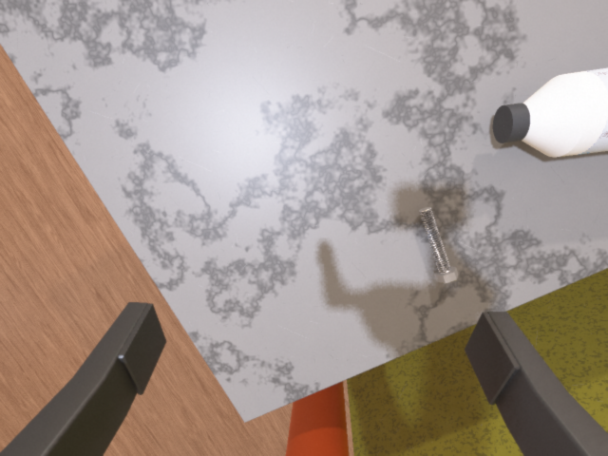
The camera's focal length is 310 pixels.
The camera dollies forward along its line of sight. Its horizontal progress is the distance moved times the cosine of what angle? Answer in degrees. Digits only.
78
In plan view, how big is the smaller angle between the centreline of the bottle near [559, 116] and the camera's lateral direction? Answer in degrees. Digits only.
7
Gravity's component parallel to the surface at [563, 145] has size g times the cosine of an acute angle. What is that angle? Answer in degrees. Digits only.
28
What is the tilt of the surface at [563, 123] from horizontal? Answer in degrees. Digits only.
37
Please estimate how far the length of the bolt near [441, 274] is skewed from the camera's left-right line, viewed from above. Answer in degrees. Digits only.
69
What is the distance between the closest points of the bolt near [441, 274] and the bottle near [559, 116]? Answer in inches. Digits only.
3.0
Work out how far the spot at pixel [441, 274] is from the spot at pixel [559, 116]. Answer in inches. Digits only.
6.1
